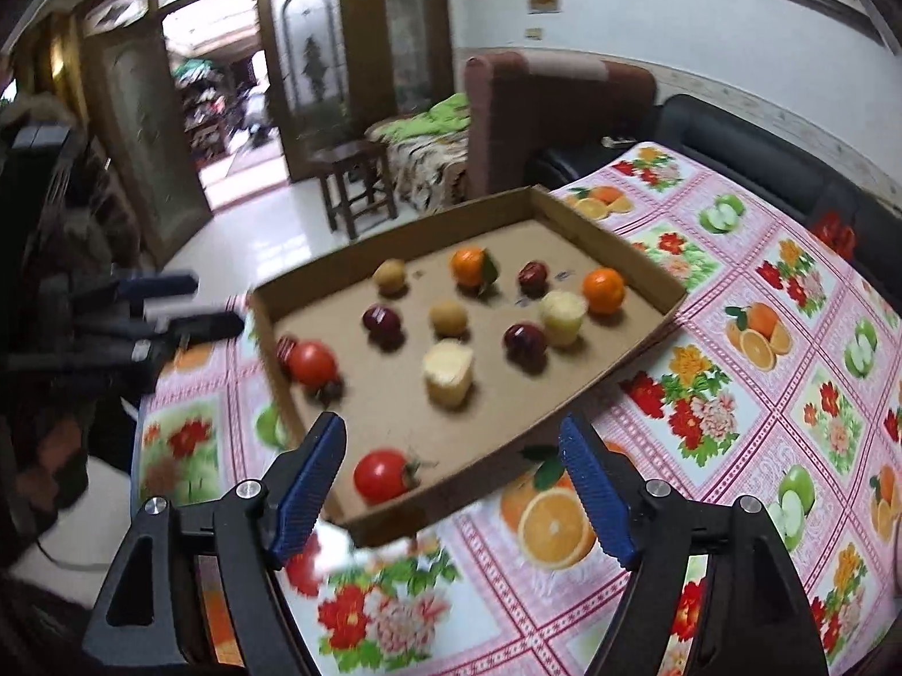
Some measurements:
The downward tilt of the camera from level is 49°.
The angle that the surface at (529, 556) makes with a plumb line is 90°.
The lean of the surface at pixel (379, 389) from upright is 88°.
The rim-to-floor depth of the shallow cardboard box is 30 millimetres.
